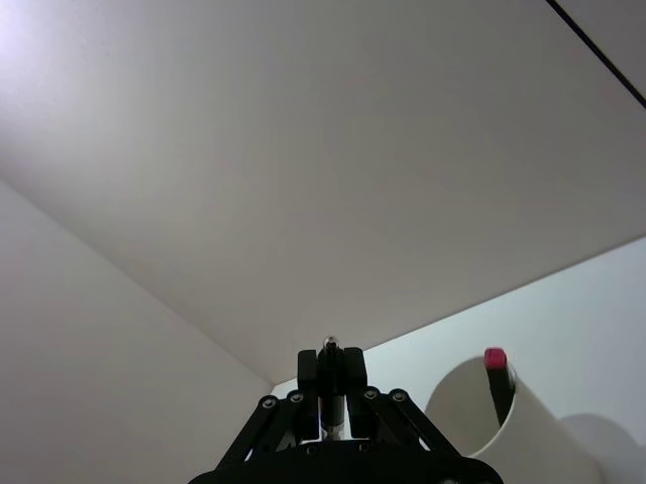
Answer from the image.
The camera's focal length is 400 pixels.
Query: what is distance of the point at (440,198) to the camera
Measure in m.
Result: 0.477 m.
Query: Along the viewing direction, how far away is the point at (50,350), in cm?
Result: 76.2 cm.
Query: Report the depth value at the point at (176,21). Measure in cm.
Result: 45.1 cm.
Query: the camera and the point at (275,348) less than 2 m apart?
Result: Yes.
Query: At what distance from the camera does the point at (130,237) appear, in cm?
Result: 79.6 cm.
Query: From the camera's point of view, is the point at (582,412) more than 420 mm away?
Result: No.
